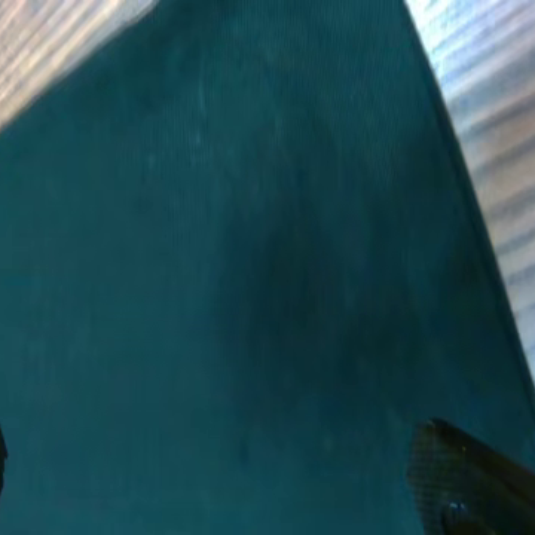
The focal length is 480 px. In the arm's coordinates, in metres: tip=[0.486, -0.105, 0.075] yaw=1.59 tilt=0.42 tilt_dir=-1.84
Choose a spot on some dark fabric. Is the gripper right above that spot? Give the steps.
Dark fabric: pixel (185, 284)
Going straight down, the gripper lands at: (296, 303)
Offset right in the picture ≈ -0.042 m
Offset up in the picture ≈ 0.001 m
Picture right, in the arm's axes = (cos(yaw), sin(yaw)) = (cos(1.59), sin(1.59)) = (-0.019, 1.000)
Picture up, in the arm's axes = (-sin(yaw), cos(yaw)) = (-1.000, -0.019)
Move = offset right * picture right + offset up * picture up = -0.042 * (-0.019, 1.000) + 0.001 * (-1.000, -0.019) = (0.000, -0.042) m
New position = tip + move = (0.486, -0.105) + (0.000, -0.042) = (0.486, -0.147) m
Length of the move = sqrt(0.000^2 + (-0.042)^2) = 0.042 m
Lined up (within 0.02 m)? 0.042 >= 0.02, so no
